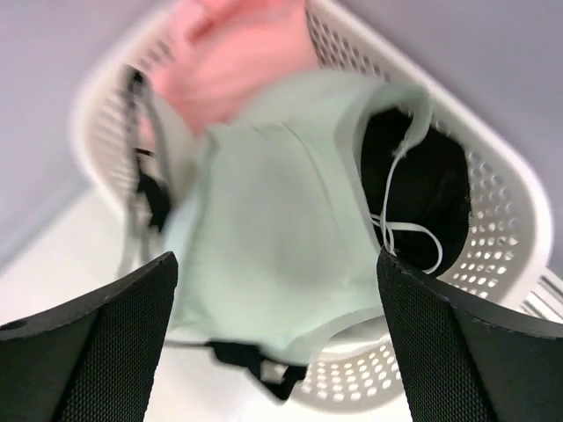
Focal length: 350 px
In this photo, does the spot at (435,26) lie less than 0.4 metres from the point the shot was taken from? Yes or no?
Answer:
Yes.
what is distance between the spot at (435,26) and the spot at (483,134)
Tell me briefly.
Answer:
Going straight from the spot at (435,26) to the spot at (483,134) covers 0.078 metres.
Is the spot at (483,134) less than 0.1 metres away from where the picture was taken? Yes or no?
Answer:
No.
